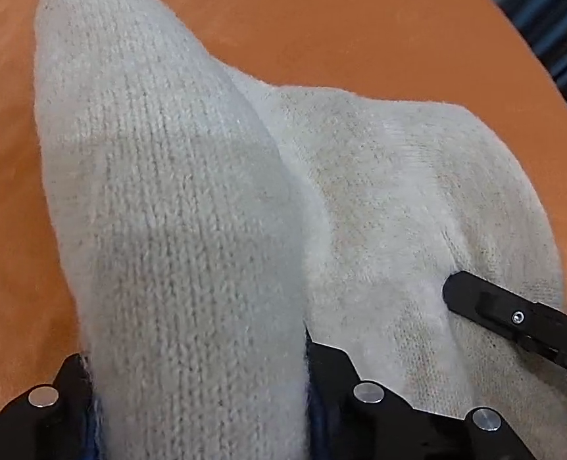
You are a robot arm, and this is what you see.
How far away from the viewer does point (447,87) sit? ~450 millimeters
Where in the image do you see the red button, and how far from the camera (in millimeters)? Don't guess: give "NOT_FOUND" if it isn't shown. NOT_FOUND
